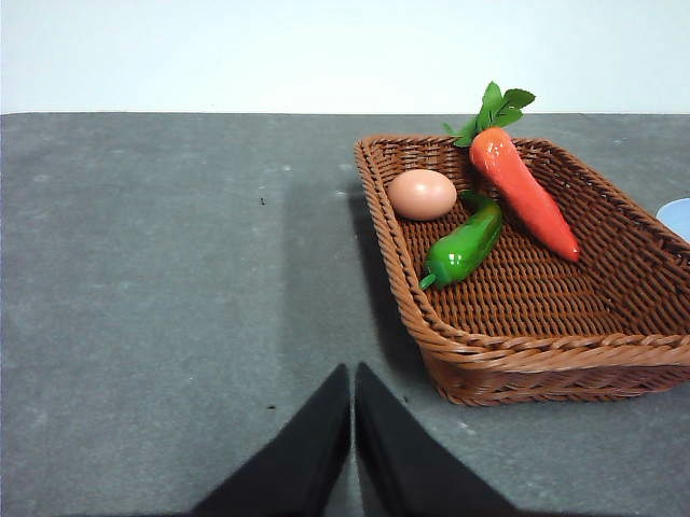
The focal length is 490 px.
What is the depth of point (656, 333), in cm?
30.3
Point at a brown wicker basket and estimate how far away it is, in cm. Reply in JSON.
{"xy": [537, 325], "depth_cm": 31.5}
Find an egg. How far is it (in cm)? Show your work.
Pixel: (423, 194)
Opposite edges: (422, 169), (422, 220)
Apparent size = 220 - 169 = 51 px
Physical size: about 4.3 cm
Depth = focal length * physical size / apparent size = 490 * 4.3 / 51 = 41.3 cm
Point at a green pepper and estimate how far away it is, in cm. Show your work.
Pixel: (456, 253)
Opposite edges: (444, 236), (483, 258)
Apparent size = sqrt((483 - 444)^2 + (258 - 236)^2) = 45 px
Physical size: about 3.3 cm
Depth = focal length * physical size / apparent size = 490 * 3.3 / 45 = 35.9 cm
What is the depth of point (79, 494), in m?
0.216
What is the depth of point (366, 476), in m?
0.105
